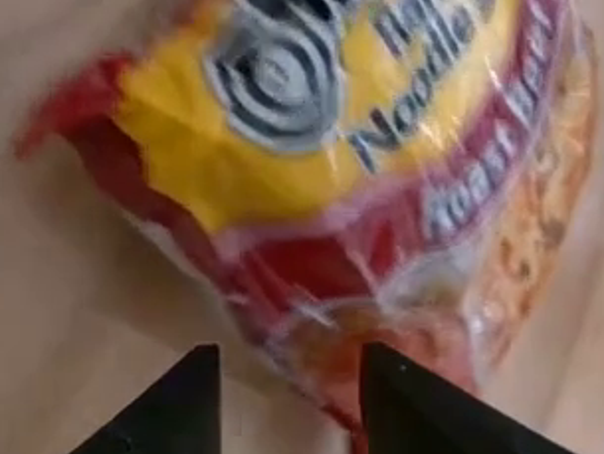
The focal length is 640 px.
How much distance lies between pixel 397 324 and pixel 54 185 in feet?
0.218

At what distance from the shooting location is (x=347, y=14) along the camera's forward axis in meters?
0.106

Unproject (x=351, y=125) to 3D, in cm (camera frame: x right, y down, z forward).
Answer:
(0.8, -1.6, 10.5)

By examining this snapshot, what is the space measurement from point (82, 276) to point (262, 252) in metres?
0.038

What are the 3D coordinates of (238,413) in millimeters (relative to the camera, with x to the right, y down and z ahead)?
(-14, 40, 135)

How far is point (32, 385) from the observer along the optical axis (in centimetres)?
11.1

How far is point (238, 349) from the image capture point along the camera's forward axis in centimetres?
13.4

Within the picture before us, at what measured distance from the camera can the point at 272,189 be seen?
99 mm

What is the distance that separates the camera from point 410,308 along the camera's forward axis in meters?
0.113

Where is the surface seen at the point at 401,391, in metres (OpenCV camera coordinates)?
(0.013, 0.022, 0.087)

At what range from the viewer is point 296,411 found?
143mm

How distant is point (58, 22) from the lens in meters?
0.117

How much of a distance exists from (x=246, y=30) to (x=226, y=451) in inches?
3.32

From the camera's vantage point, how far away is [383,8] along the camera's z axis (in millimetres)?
110

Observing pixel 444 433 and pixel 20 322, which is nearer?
pixel 444 433

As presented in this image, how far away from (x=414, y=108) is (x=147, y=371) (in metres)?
0.070

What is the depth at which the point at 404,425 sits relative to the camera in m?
0.085

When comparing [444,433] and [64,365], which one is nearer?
[444,433]

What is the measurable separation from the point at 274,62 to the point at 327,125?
0.042ft
